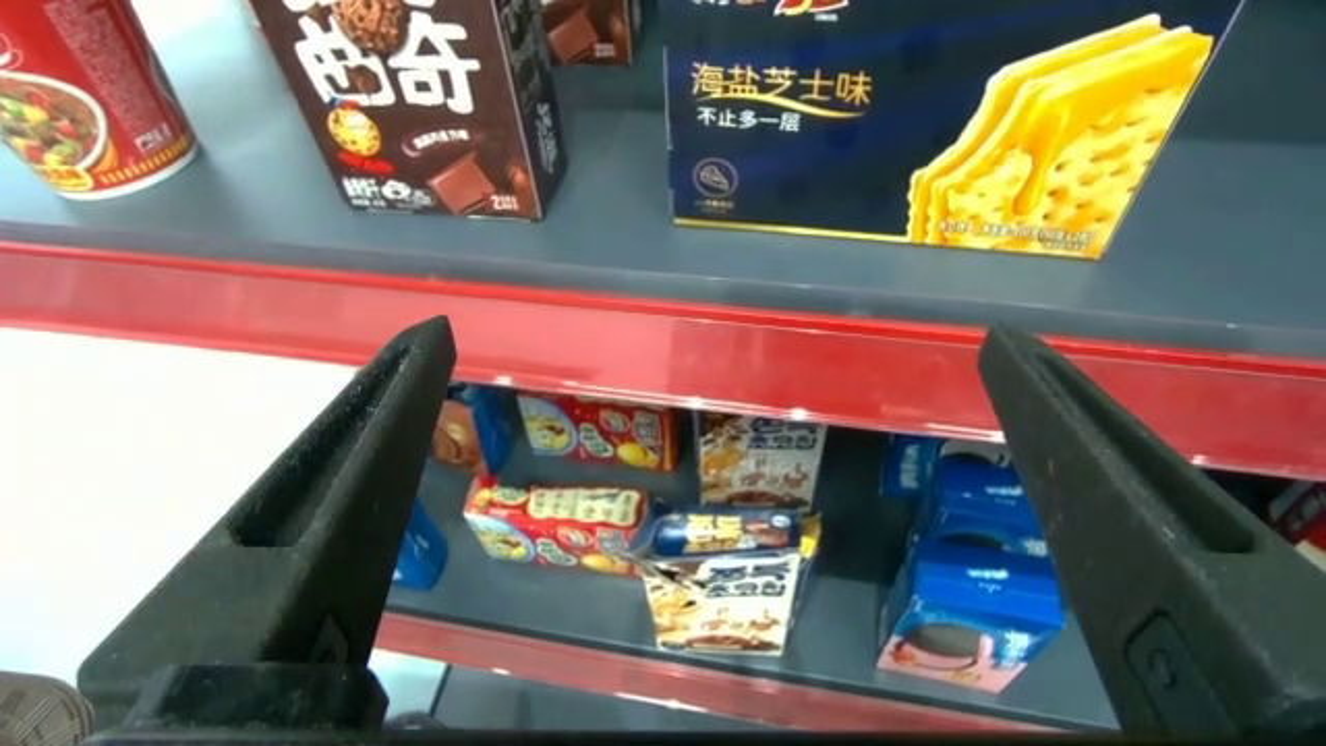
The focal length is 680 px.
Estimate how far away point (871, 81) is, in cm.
20.8
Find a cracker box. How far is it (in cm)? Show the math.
Pixel: (945, 123)
Edge pixels: (670, 129), (1169, 129)
Size in pixels = 1169 − 670 = 499 px
True size ≈ 15.6 cm
Distance from the camera = focal length × true size ÷ size in pixels = 680 × 15.6 ÷ 499 = 21.3 cm
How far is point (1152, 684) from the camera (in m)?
0.079
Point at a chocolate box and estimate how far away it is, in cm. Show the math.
Pixel: (417, 73)
Edge pixels: (301, 109), (556, 109)
Size in pixels = 556 − 301 = 255 px
True size ≈ 9.6 cm
Distance from the camera = focal length × true size ÷ size in pixels = 680 × 9.6 ÷ 255 = 25.6 cm
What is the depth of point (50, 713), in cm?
21.5
